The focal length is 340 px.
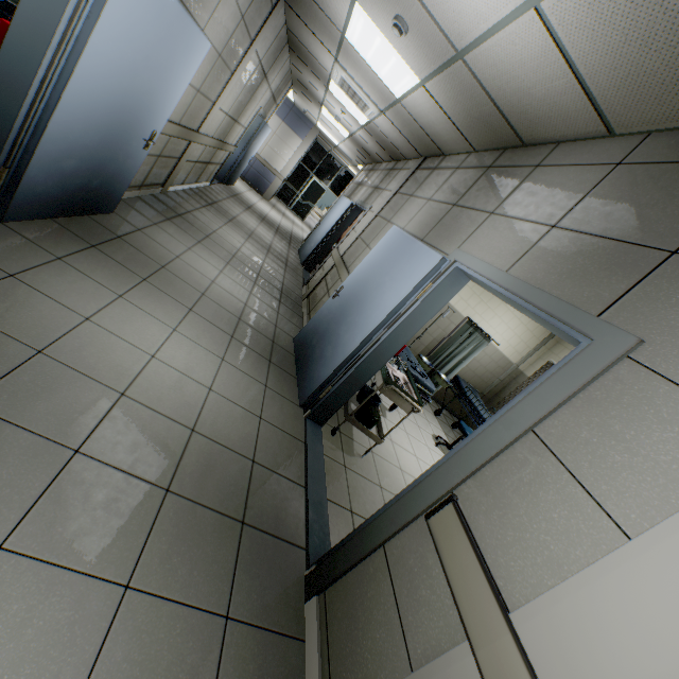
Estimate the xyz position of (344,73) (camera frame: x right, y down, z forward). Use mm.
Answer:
(73, -4091, 5227)

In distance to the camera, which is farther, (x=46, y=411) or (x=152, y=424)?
(x=152, y=424)

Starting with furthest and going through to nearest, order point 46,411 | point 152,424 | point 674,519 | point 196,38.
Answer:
1. point 196,38
2. point 152,424
3. point 46,411
4. point 674,519

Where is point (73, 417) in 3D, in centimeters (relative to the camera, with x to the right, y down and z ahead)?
(-145, 43, 186)

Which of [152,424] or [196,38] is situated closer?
[152,424]

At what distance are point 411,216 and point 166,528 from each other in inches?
169

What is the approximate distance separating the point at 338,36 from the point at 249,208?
6204mm

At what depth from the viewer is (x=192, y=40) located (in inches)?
118

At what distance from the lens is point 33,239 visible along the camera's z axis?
2676mm

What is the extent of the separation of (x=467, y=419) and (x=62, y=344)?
26.7ft

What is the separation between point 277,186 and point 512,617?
1457 cm

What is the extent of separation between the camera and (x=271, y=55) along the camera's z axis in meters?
6.04

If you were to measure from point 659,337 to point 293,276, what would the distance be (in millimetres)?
6757

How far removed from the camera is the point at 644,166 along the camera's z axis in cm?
194

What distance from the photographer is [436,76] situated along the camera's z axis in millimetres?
3348

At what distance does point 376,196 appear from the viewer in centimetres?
705

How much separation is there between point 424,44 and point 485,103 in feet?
2.48

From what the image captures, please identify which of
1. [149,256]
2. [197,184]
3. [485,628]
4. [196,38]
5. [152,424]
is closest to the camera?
[485,628]

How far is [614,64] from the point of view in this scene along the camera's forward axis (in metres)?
1.85

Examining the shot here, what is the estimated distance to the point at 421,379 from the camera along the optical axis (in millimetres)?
4793

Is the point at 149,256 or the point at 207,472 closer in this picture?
the point at 207,472

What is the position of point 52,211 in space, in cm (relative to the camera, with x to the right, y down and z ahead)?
(-247, -110, 293)

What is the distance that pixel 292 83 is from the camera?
9.38 metres
